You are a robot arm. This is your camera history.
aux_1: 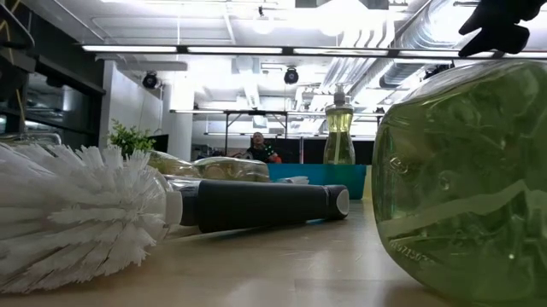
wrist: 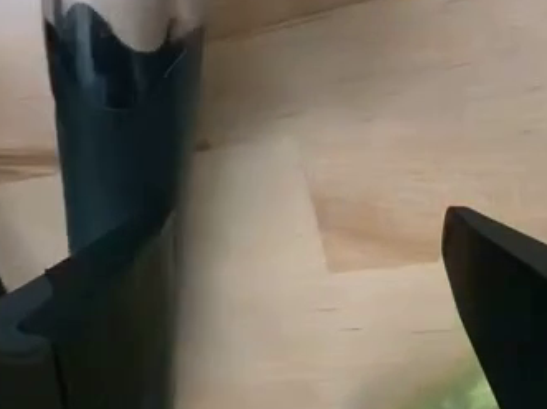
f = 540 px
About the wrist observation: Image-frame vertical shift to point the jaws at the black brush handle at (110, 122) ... up
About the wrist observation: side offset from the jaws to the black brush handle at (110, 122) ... left by 4 centimetres
